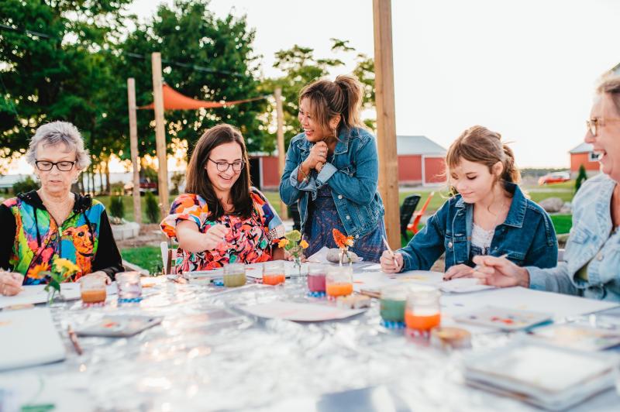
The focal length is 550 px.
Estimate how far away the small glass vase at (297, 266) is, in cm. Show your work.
Edge pixels: (296, 256), (299, 276)
True span ≈ 8.2 cm
Span in the image = sqrt((299 - 296)^2 + (276 - 256)^2) = 20 px
Depth = focal length * true span / span in the image = 550 * 8.2 / 20 = 225.5 cm
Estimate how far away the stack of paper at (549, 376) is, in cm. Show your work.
Edge pixels: (466, 362), (613, 386)
True span ≈ 25.0 cm
Span in the image = sqrt((613 - 466)^2 + (386 - 362)^2) = 149 px
Depth = focal length * true span / span in the image = 550 * 25.0 / 149 = 92.3 cm
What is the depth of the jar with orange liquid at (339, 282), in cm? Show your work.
Edge pixels: (335, 266), (335, 298)
True span ≈ 10.1 cm
Span in the image = 298 - 266 = 32 px
Depth = focal length * true span / span in the image = 550 * 10.1 / 32 = 173.6 cm
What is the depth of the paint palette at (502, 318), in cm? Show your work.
Edge pixels: (460, 313), (543, 324)
True span ≈ 20.8 cm
Span in the image = sqrt((543 - 460)^2 + (324 - 313)^2) = 84 px
Depth = focal length * true span / span in the image = 550 * 20.8 / 84 = 136.2 cm
